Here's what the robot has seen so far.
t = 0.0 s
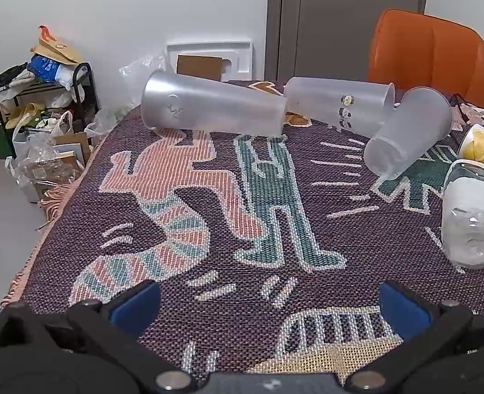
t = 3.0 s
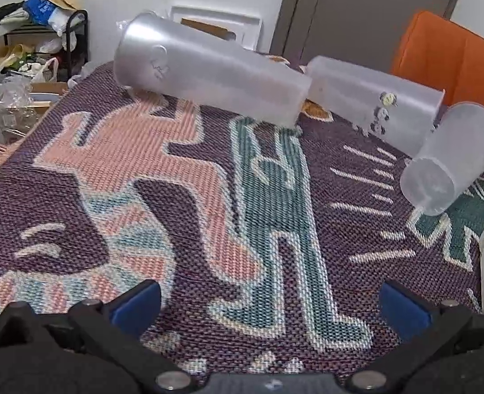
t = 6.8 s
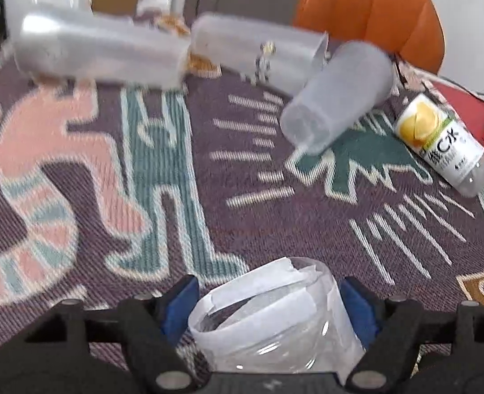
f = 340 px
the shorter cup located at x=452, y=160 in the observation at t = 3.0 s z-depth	24.0 centimeters
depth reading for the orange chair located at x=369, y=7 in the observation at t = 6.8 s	71.3 centimeters
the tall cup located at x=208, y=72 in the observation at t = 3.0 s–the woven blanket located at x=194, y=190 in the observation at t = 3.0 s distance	12.1 centimeters
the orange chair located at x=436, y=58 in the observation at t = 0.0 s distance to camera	76.3 centimeters
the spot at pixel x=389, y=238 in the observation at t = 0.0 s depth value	28.5 centimeters
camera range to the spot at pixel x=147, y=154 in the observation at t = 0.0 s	39.6 centimeters
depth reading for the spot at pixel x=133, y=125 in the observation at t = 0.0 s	45.7 centimeters
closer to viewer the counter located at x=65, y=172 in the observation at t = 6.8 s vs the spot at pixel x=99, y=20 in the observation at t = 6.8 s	the counter located at x=65, y=172 in the observation at t = 6.8 s
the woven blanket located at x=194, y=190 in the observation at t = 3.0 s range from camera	22.6 centimeters
